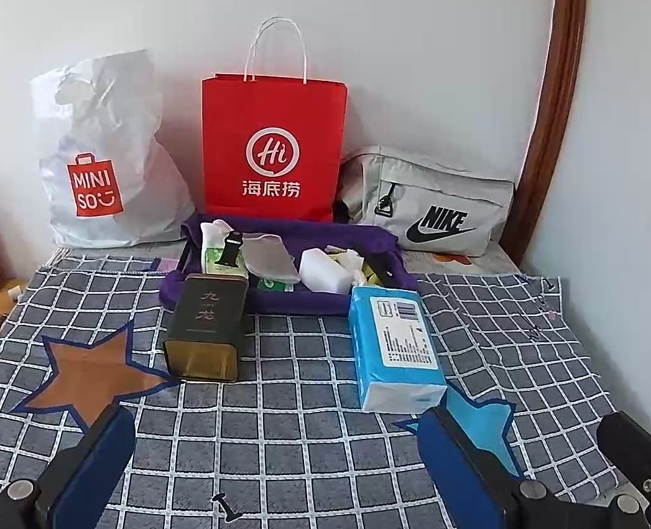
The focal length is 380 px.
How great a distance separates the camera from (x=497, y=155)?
0.810 metres

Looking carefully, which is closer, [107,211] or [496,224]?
[107,211]

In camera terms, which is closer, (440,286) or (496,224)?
(440,286)

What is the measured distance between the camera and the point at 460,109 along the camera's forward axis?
0.741 metres

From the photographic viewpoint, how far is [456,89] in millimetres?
715

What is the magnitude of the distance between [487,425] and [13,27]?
1039 millimetres

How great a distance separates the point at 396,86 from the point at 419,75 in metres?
0.056

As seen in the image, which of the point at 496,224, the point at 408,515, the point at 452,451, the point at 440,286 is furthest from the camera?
the point at 496,224

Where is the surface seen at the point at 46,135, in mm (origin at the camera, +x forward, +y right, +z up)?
(455, -422, 217)

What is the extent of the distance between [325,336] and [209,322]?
0.536 ft

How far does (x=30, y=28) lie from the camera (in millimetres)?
469

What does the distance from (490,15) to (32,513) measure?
0.928m

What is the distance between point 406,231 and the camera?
0.695 metres

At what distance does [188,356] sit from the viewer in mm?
378

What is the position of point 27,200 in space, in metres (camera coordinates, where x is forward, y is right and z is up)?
(0.656, -0.653, 0.165)

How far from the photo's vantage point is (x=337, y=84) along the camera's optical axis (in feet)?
1.987

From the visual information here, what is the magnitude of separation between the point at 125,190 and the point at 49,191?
159mm

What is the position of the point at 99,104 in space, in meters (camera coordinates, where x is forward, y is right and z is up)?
(0.433, -0.304, 0.234)

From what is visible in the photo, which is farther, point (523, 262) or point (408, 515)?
point (523, 262)

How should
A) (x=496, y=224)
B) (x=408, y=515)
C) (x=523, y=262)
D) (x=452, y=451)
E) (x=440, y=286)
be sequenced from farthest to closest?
(x=523, y=262) → (x=496, y=224) → (x=440, y=286) → (x=408, y=515) → (x=452, y=451)

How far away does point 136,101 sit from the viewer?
1.512 feet

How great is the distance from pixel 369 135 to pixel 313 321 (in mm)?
425

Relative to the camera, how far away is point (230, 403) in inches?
14.86
